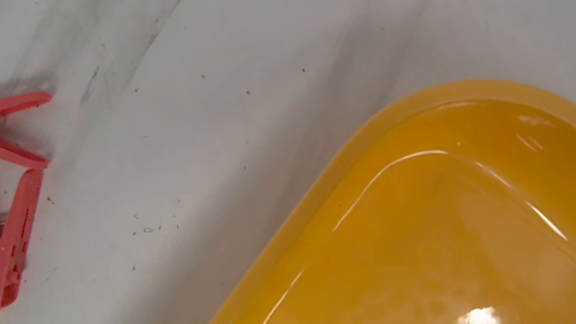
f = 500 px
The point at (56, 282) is 0 mm above the table.
